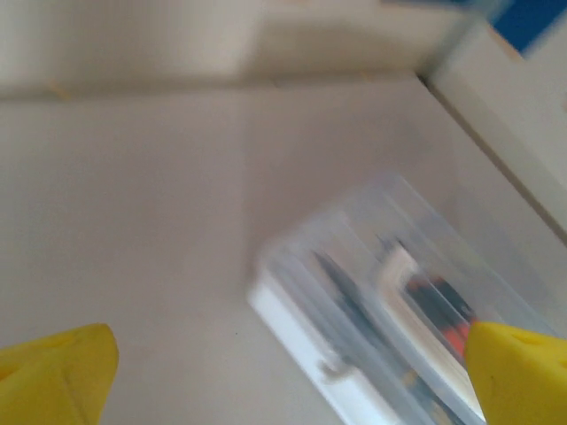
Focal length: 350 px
I need to know: is the point at (x=128, y=282) over 20 centimetres from the camera? Reply YES or NO. Answer: YES.
What depth does the camera see the blurred case located at (x=390, y=310) at? Answer: About 23.5 centimetres.
Along the viewing direction, how far away is the point at (x=158, y=354)? Answer: About 28.0 centimetres.
Tell me how far into the scene the point at (x=118, y=247) sits, measured from the camera. Answer: About 31.5 centimetres.
